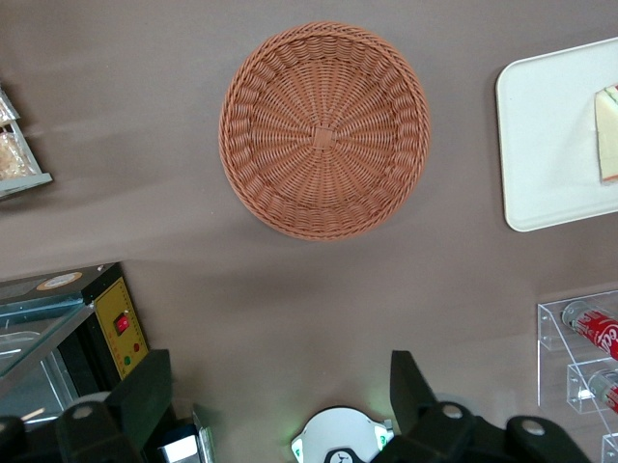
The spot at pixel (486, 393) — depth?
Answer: 71.8 centimeters
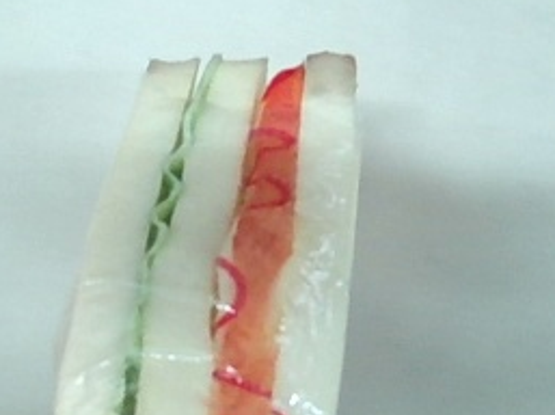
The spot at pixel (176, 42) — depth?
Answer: 25.0 centimeters
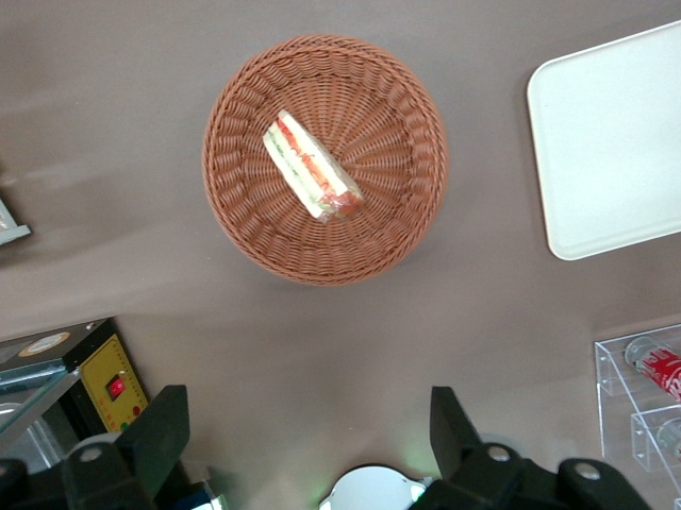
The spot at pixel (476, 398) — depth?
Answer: 65.6 centimeters
